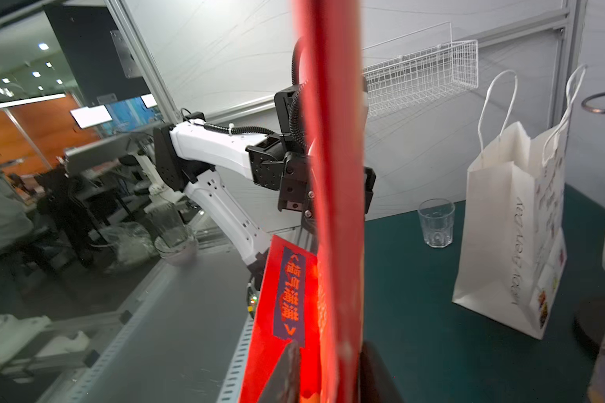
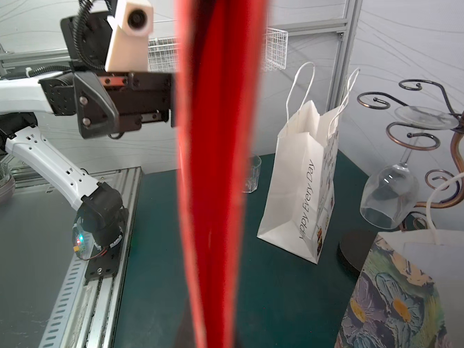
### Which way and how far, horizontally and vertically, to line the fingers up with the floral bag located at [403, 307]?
19.9 cm to the right / 14.4 cm down

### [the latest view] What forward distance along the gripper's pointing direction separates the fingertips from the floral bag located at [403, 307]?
8.6 cm

